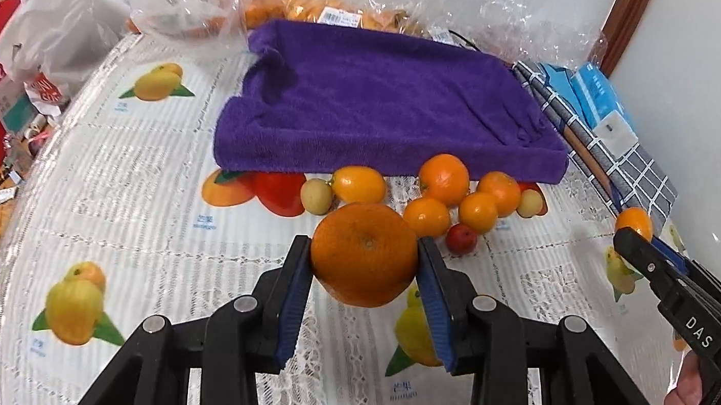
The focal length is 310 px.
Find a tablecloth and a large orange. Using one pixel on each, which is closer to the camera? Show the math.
Tablecloth: at (129, 229), depth ≈ 17.7 cm
Large orange: at (365, 255), depth ≈ 10.0 cm
Compare the depths: 10.0 < 17.7
Closer to the camera: large orange
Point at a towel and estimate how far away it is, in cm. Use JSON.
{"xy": [384, 112], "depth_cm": 32.2}
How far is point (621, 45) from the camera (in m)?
0.530
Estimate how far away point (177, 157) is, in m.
0.230
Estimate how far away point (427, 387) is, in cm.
15.5
